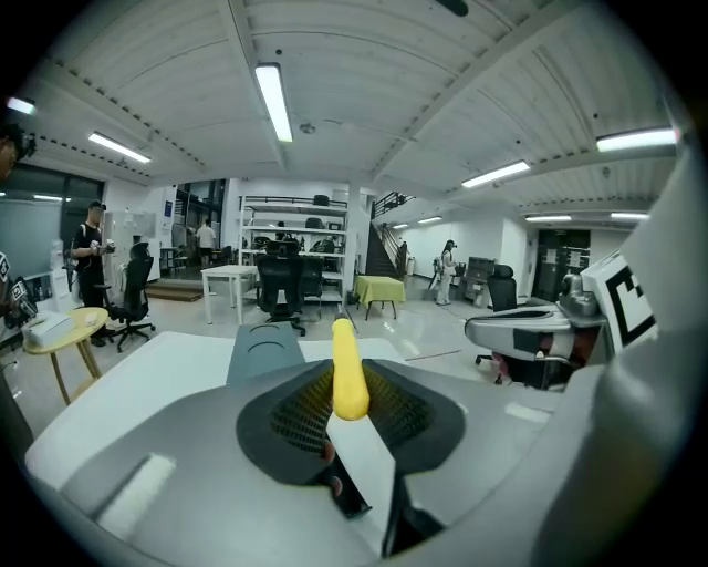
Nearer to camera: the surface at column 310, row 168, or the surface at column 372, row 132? surface at column 372, row 132
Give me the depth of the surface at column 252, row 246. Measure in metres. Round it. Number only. 2.7
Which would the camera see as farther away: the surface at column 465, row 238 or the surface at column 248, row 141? surface at column 465, row 238
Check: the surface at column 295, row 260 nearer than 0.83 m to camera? No
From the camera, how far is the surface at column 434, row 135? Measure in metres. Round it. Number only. 1.8
